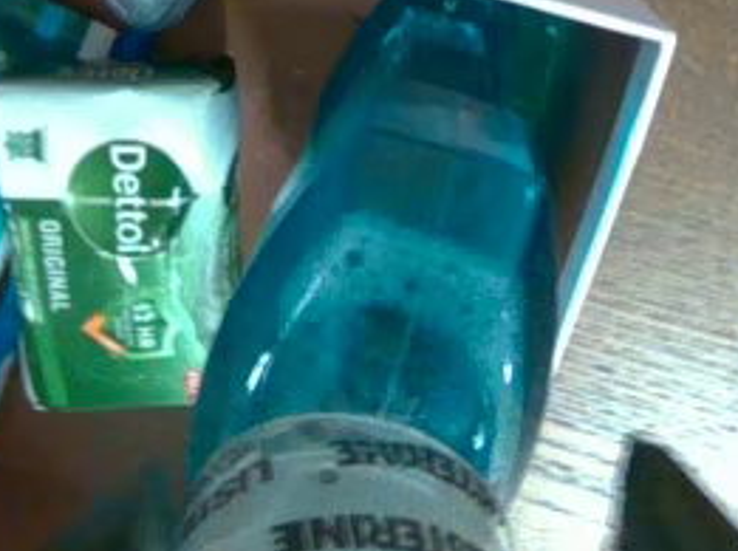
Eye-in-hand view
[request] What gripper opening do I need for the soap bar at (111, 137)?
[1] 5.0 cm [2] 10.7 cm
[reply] 1
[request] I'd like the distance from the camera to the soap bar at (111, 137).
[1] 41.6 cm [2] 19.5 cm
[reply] 2
